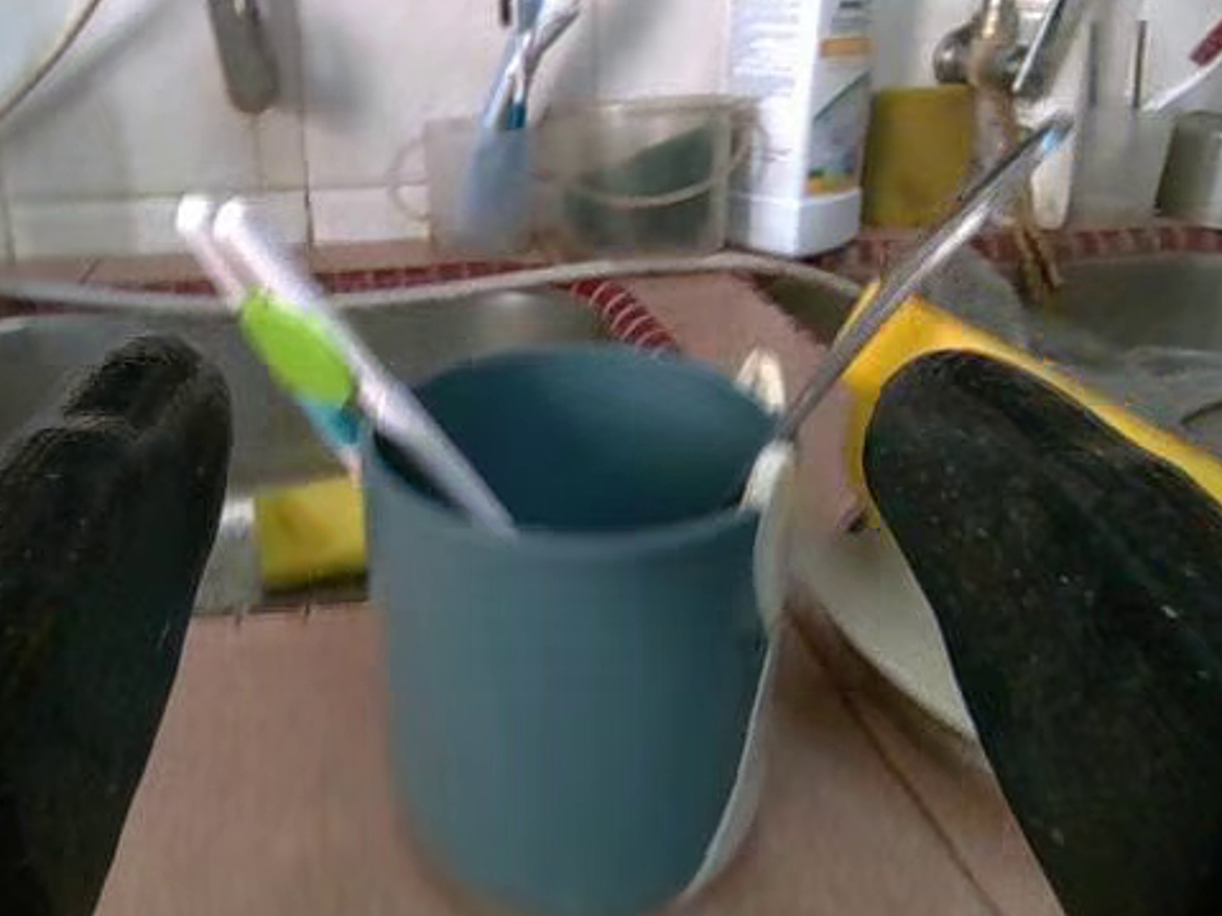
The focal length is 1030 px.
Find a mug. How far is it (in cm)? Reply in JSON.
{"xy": [588, 634], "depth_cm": 16.8}
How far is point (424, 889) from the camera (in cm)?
20.8
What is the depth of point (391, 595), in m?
0.19
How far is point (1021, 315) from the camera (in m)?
0.65
